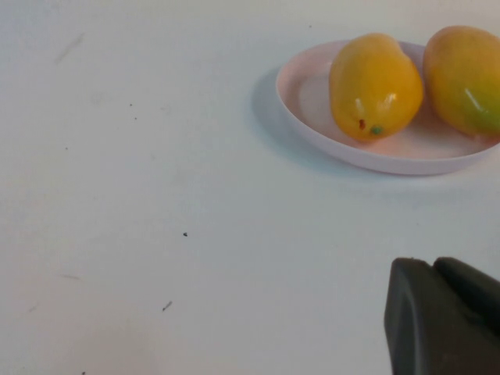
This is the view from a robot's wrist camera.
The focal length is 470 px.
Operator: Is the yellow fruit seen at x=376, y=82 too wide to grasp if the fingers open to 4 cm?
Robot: Yes
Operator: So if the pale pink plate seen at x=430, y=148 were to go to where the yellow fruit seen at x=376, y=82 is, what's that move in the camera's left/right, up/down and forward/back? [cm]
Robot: 4.9 left; 4.0 up; 3.3 back
